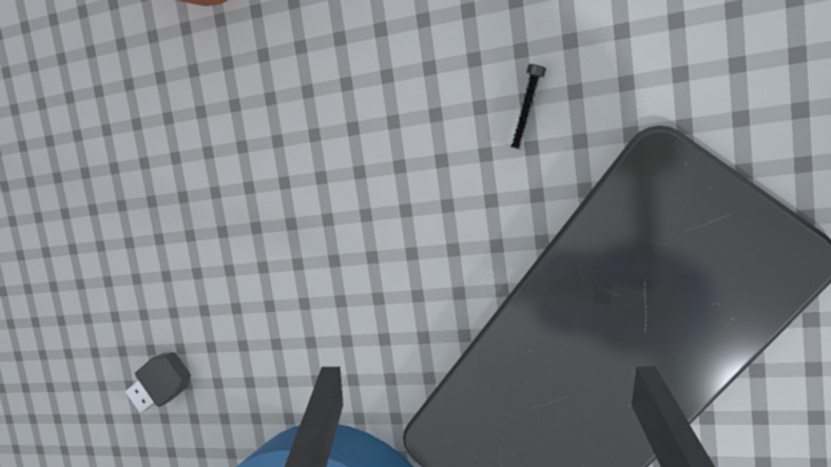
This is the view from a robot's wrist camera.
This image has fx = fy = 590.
What's the planar correction from the current tool axis to the bolt?
=> 0.015 meters right and 0.064 meters up, roughly.
hmm, the phone... left of my hand or right?
=> For the phone, it's right.
Relative distance to fingertips: is the plug or the point at [336, 230] closer?
=> It's the point at [336, 230].
How far would my fingertips travel in a straight line to get to the point at [830, 276]?
=> About 0.107 meters.
how far ahead of the gripper tips is the phone along its axis
=> The phone is 0.041 meters ahead.
